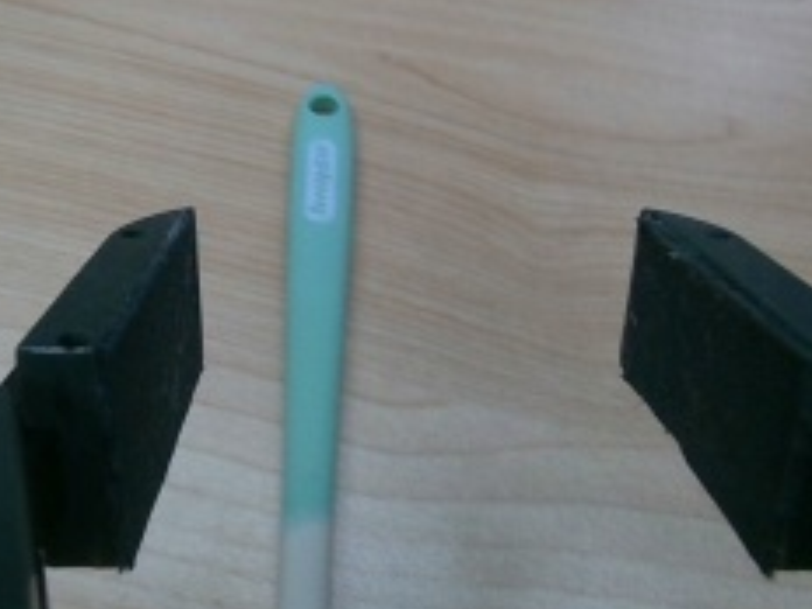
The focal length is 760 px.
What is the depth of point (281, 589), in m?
0.130
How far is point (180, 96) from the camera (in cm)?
19.9
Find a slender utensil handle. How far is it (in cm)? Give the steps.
Position in the image: (320, 302)
Edge pixels: (284, 358), (343, 359)
Span in pixels = sqrt((343 - 284)**2 + (359 - 358)**2) = 59 px
Real span ~ 1.2 cm
Depth = focal length * real span / span in pixels = 760 * 1.2 / 59 = 15.5 cm
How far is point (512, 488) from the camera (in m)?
0.145
